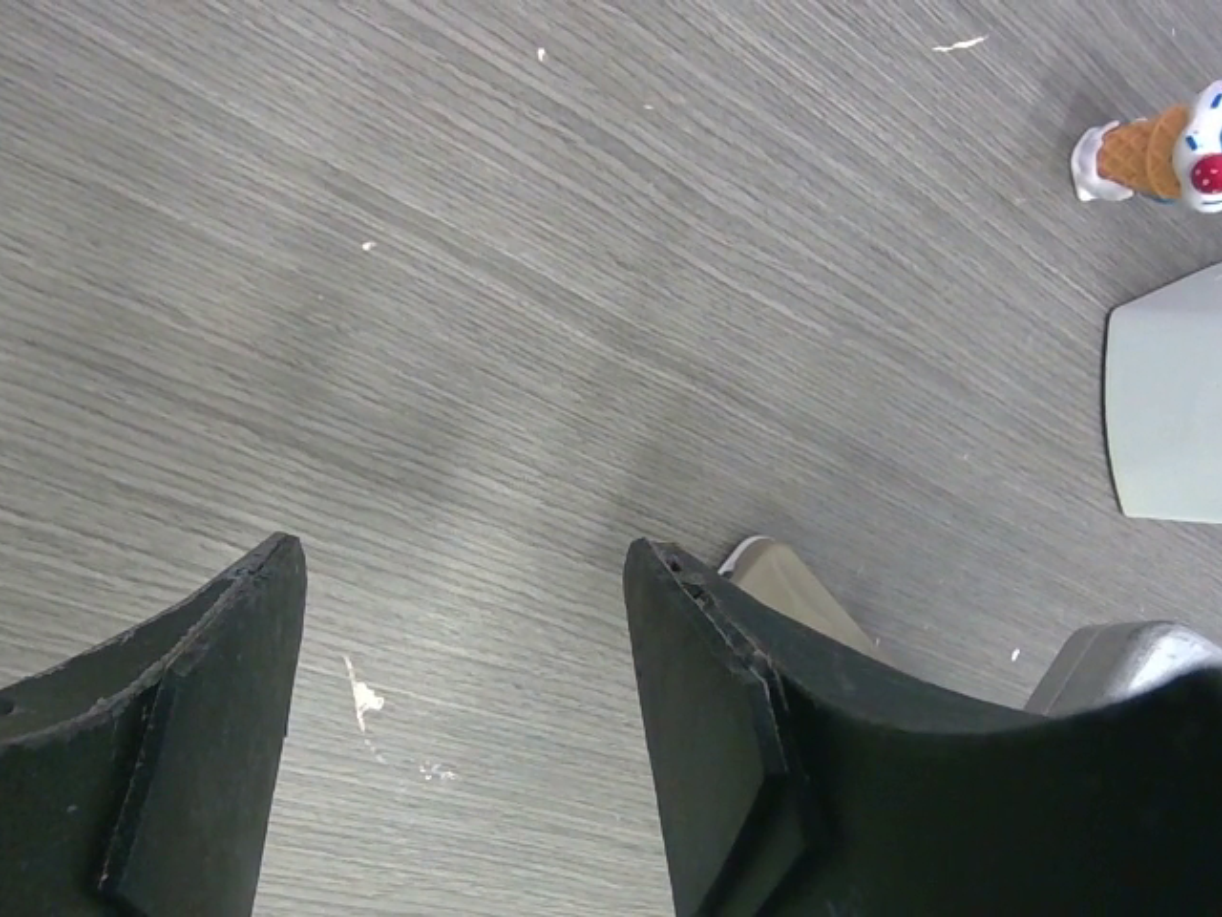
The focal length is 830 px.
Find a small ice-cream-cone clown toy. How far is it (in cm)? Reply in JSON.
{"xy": [1217, 148], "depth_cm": 26.0}
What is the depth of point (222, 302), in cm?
20.8
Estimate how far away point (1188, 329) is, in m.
0.308
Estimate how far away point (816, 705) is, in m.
0.077
